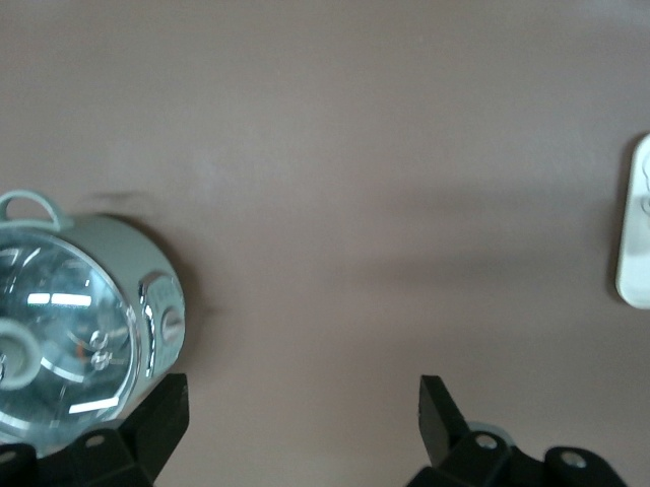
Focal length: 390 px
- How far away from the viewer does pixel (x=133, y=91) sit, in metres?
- I'd say 0.50 m.
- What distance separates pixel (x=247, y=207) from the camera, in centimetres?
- Estimated at 51 cm.
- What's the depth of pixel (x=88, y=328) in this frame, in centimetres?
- Pixel (x=88, y=328) sits about 47 cm away.
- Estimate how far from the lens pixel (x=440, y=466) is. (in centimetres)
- Approximately 9 cm.
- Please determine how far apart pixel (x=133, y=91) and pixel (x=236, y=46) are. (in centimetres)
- I get 14 cm.
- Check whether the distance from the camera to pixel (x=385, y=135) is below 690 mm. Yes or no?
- Yes
